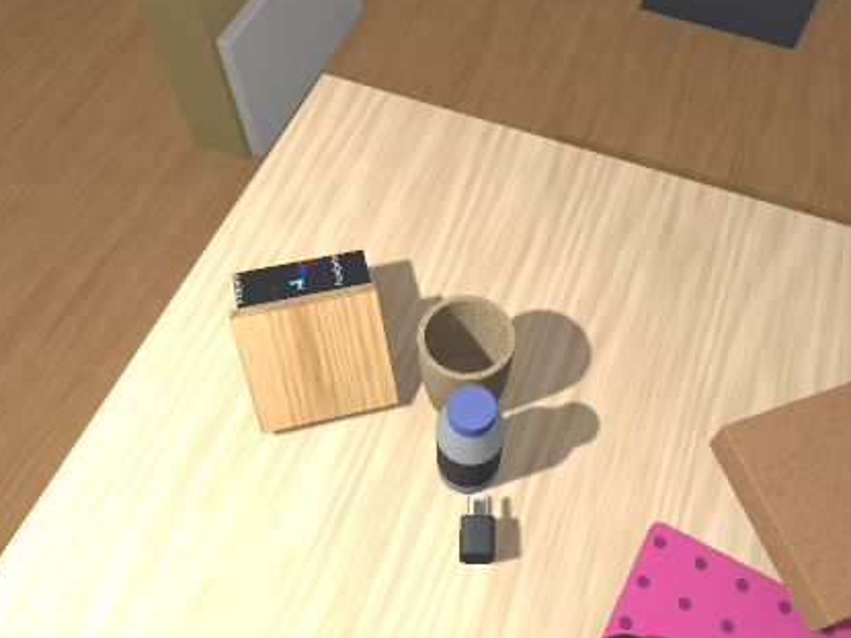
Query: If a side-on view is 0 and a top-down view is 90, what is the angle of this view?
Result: Roughly 58 deg.
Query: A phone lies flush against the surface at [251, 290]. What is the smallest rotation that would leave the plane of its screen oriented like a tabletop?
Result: Roughly 0 deg.
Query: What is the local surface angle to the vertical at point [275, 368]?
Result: Roughly 38 deg.
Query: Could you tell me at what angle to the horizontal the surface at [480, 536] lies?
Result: Roughly 3 deg.
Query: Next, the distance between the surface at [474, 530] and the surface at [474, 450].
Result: Roughly 6 cm.
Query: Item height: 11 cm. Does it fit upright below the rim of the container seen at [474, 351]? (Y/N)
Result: N.
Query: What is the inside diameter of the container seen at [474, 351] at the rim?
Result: Roughly 6 cm.
